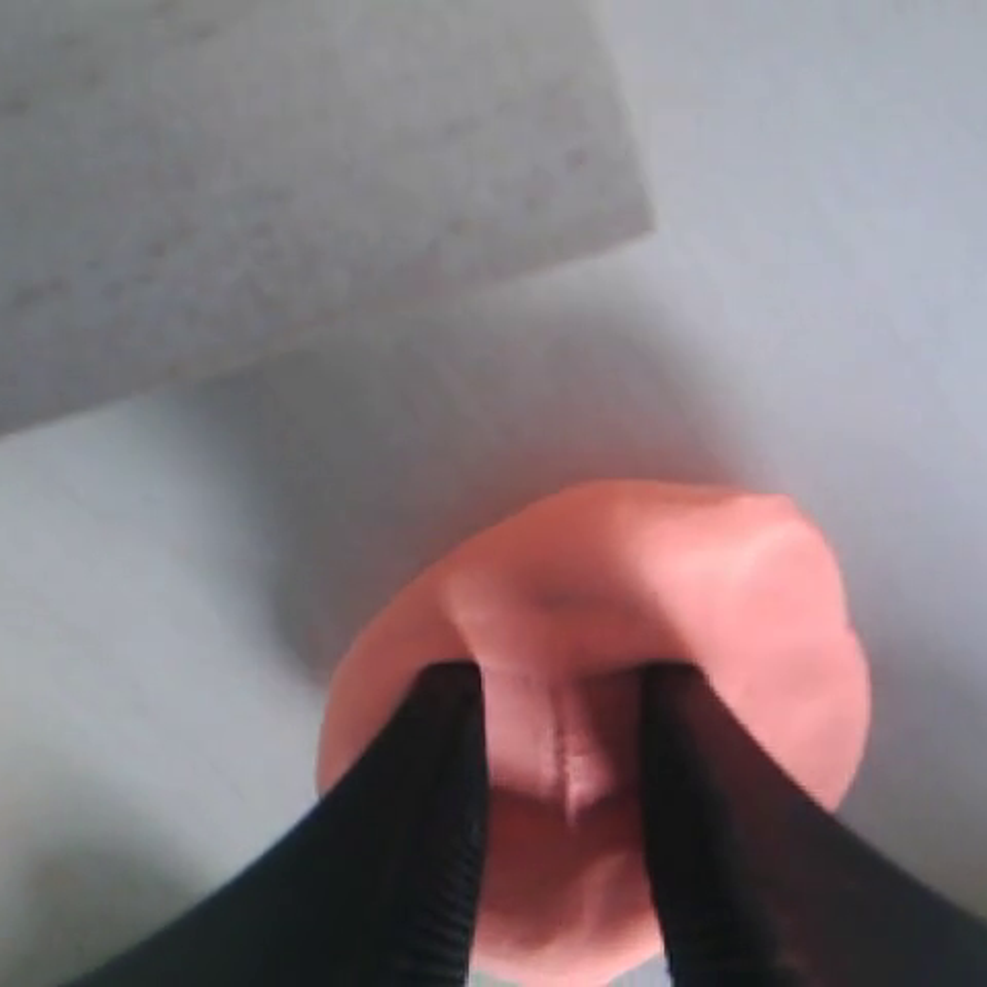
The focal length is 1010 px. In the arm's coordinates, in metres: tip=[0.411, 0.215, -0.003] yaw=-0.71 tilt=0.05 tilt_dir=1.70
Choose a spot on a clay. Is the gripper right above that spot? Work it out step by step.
Clay: at (724, 597)
Going straight down, the gripper lands at: (569, 739)
Gap right in the picture: about 0.017 m
Gap up in the picture: about 0.019 m
Picture right, in the arm's axes = (cos(yaw), sin(yaw)) = (cos(-0.71), sin(-0.71)) = (0.758, -0.652)
Picture up, in the arm's axes = (-sin(yaw), cos(yaw)) = (0.652, 0.758)
Move = gap right * picture right + gap up * picture up = 0.017 * (0.758, -0.652) + 0.019 * (0.652, 0.758) = (0.025, 0.003) m
Target = tip + move = (0.411, 0.215) + (0.025, 0.003) = (0.436, 0.218) m
Length of the move = sqrt(0.025^2 + 0.003^2) = 0.025 m
Lined up (within 0.02 m)? 0.025 >= 0.02, so no
